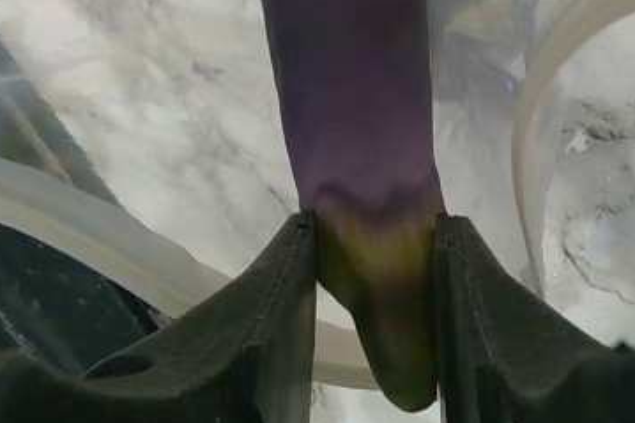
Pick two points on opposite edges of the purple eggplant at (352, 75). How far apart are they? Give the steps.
Physical size ≈ 3.8 cm
Opposite edges: (275, 88), (429, 63)
Apparent size = √((429 − 275)² + (88 − 63)²) = 156 px
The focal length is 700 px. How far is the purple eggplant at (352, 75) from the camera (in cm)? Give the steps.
Distance from the camera = focal length × physical size ÷ apparent size = 700 × 3.8 ÷ 156 = 17.1 cm
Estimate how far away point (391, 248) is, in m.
0.139
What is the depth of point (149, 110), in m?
0.299
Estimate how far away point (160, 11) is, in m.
0.291
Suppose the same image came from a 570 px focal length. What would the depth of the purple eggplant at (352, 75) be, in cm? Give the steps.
Distance from the camera = focal length × physical size ÷ apparent size = 570 × 3.8 ÷ 156 = 13.9 cm
